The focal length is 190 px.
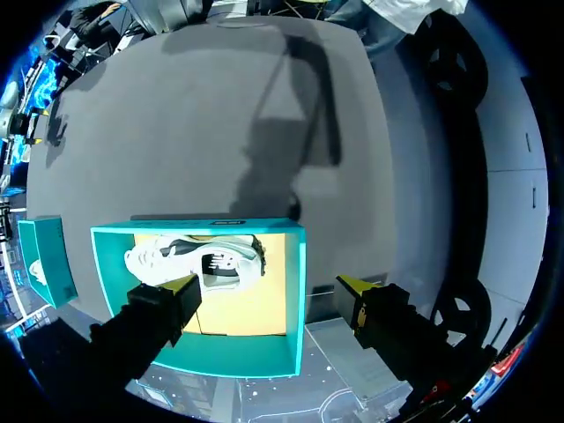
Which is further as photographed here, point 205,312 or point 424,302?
point 424,302

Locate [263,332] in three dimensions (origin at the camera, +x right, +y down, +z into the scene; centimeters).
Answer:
(-2.9, 29.2, 37.9)

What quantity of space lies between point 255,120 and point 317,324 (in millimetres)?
490

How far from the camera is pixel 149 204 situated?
13.69 inches

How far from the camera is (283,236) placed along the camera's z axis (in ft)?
1.227

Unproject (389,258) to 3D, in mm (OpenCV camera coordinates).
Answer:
(292, 123, 408)

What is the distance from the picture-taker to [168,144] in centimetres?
34.4

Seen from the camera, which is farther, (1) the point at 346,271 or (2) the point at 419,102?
(2) the point at 419,102

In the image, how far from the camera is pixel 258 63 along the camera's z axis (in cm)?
34.8

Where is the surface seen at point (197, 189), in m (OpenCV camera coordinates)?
(-0.160, -0.043, 0.357)

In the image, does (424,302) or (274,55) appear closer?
(274,55)

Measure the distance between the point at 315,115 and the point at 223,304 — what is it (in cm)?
46.6

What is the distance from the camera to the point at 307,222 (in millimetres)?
381

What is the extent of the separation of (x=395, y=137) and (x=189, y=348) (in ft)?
2.694

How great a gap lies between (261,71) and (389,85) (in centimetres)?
51.5

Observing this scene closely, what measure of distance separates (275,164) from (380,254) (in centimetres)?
33.1

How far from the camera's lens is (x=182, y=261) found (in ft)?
0.880

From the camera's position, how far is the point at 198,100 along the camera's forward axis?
0.343m

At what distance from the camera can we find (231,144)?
35.8 centimetres

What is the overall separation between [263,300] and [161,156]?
39.1 cm

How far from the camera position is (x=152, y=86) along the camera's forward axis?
1.069 feet
